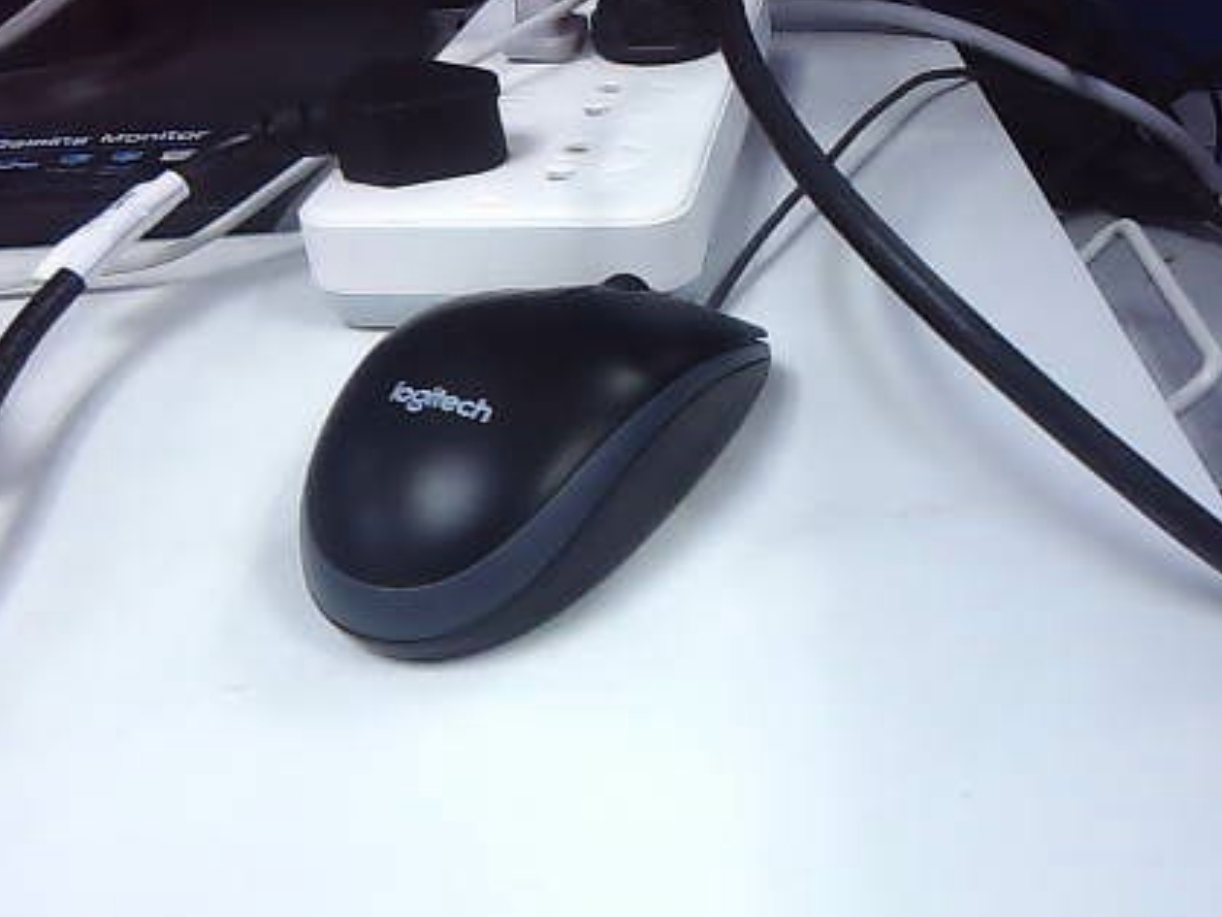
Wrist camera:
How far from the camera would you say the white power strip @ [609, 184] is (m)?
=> Around 0.303 meters
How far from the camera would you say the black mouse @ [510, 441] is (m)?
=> Around 0.216 meters
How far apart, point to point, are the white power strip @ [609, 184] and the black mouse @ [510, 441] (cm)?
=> Around 10.9 centimeters
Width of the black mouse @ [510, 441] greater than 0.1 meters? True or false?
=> False
